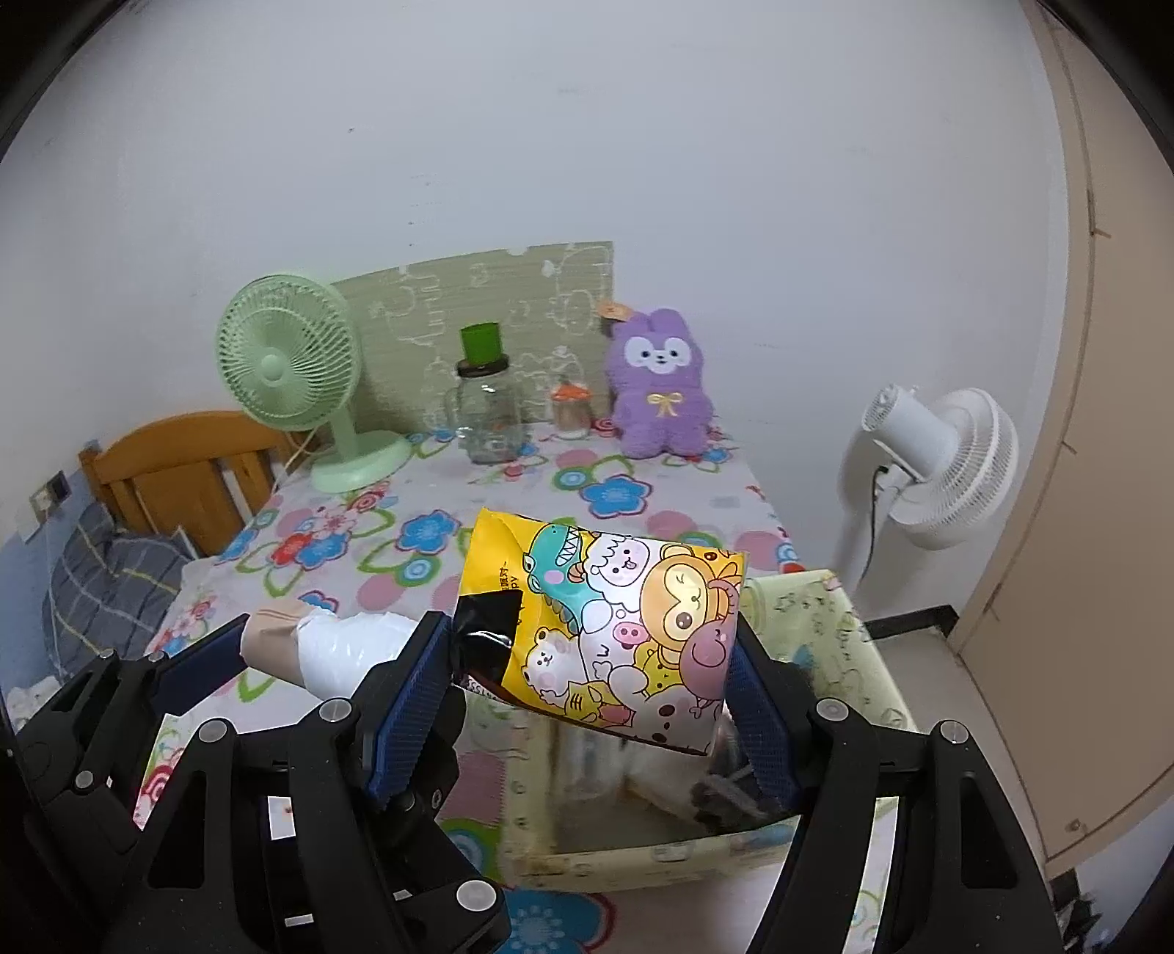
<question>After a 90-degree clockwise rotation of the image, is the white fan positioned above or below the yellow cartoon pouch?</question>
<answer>below</answer>
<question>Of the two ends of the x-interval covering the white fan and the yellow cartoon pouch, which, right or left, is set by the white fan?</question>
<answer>right</answer>
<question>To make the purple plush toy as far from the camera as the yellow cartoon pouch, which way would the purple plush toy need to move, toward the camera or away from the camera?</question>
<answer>toward the camera</answer>
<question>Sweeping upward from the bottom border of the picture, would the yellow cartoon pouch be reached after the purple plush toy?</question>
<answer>no</answer>
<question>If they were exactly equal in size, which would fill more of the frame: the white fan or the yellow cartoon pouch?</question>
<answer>the yellow cartoon pouch</answer>
